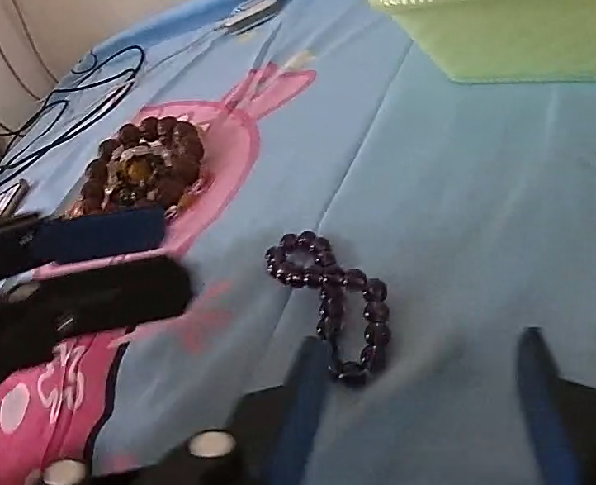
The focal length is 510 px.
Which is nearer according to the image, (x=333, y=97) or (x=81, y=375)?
(x=81, y=375)

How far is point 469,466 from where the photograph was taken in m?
0.109

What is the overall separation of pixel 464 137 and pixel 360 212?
0.053 m

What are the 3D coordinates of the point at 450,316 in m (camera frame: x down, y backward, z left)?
(0.022, -0.141, -0.043)

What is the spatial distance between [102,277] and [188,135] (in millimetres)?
182

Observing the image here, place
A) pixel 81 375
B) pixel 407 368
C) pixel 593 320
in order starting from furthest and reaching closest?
pixel 81 375 → pixel 407 368 → pixel 593 320

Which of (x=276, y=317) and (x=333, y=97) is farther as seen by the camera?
(x=333, y=97)

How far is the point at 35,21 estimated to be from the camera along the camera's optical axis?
755 millimetres

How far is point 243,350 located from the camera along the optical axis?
173mm

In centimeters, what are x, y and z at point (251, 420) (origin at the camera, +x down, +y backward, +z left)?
(3.3, -9.0, 1.0)

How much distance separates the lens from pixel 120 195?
295 mm

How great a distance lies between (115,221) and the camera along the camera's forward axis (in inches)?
7.67

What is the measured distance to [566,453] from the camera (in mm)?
70

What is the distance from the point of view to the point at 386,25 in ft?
1.048

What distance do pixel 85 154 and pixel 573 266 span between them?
1.378 ft

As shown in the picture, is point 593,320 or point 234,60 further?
point 234,60

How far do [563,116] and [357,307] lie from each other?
0.359 feet

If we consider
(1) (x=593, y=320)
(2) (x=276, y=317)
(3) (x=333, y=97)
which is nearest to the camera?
(1) (x=593, y=320)

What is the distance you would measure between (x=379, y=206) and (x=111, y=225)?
10.7 cm

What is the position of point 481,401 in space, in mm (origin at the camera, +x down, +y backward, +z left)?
(41, -119, -45)

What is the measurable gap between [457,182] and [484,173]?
0.034 feet

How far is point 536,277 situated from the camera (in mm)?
134

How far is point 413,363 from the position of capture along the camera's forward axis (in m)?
0.137
